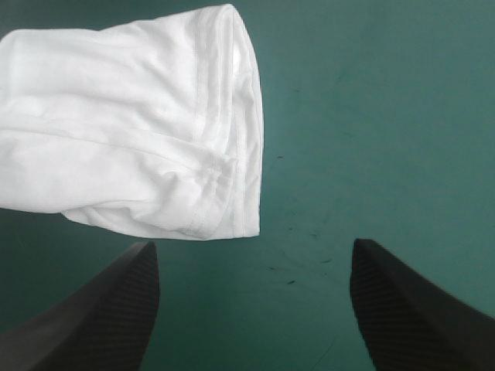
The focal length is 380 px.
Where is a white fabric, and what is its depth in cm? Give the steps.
Pixel: (131, 123)
Edge pixels: (131, 22), (131, 234)
Apparent size = 234 - 22 = 212 px
Physical size: about 16.2 cm
Distance = focal length * physical size / apparent size = 380 * 16.2 / 212 = 29.0 cm
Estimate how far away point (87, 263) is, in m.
0.289
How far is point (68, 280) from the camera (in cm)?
28.7
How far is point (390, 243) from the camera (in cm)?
31.3
